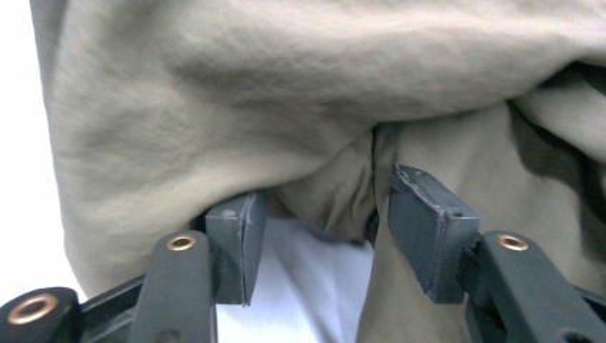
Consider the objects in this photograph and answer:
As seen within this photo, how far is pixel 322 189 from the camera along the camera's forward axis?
0.375ft

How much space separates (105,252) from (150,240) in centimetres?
1.1

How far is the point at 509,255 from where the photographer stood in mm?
65

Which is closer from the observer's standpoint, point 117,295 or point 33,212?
point 117,295

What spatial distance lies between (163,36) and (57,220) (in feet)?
0.369

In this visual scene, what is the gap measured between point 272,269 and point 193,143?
8.3 centimetres

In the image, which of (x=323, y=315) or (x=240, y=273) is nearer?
(x=240, y=273)

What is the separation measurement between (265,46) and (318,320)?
0.380ft

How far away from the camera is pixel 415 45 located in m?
0.077

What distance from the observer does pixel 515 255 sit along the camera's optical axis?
0.065 m

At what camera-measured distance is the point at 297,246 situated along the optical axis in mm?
149

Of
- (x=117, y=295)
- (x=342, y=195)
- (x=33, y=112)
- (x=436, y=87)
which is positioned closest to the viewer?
(x=117, y=295)

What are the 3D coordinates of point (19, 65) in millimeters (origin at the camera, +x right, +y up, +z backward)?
(-153, 57, -167)

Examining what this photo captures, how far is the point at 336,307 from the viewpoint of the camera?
0.462 feet

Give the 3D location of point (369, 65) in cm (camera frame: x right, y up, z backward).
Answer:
(1.6, 2.6, -7.6)

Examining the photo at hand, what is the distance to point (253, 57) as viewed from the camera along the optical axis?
7.0cm

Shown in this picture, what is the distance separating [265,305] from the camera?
135 millimetres
